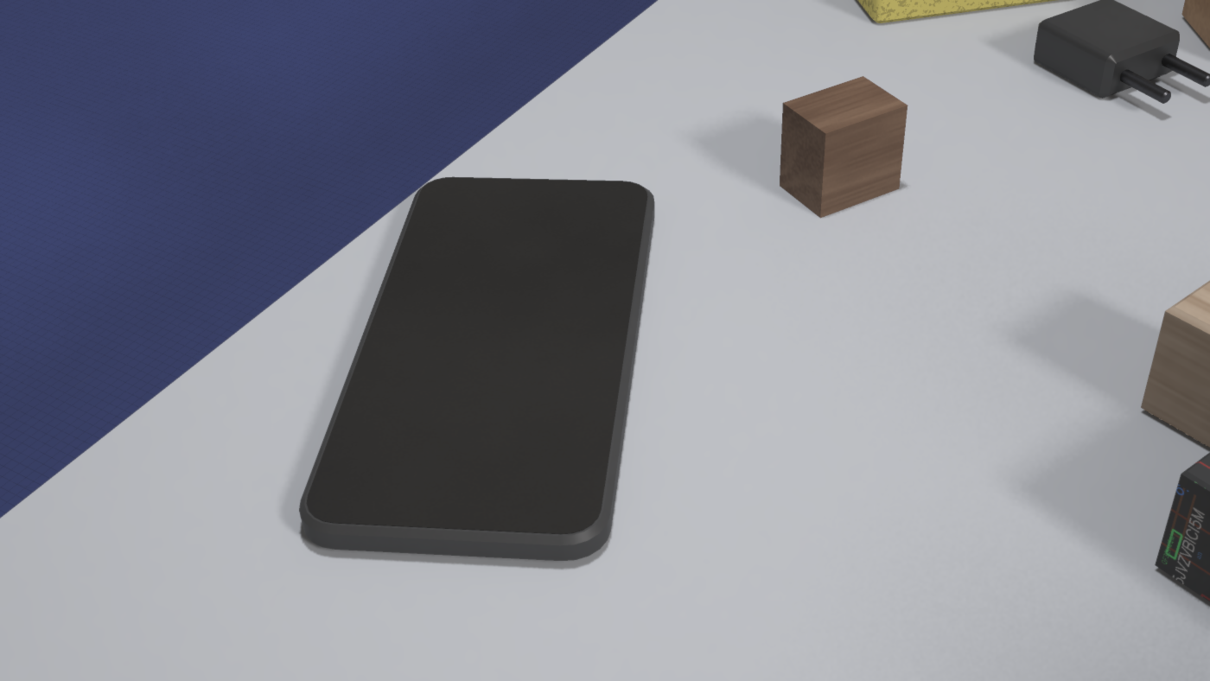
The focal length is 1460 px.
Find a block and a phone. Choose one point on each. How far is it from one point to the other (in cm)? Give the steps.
Block: pixel (842, 145), depth ≈ 42.1 cm
Phone: pixel (491, 376), depth ≈ 36.9 cm
Offset across the image ≈ 11.7 cm
Depth offset = 42.1 − 36.9 = 5.2 cm
Total distance = √(offset across the image² + depth offset²) = √(11.7² + 5.2²) = 12.8 cm
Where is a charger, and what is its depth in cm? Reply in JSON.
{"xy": [1112, 50], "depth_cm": 47.4}
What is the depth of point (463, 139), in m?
2.10
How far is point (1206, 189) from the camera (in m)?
0.44
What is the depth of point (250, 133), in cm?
214.2
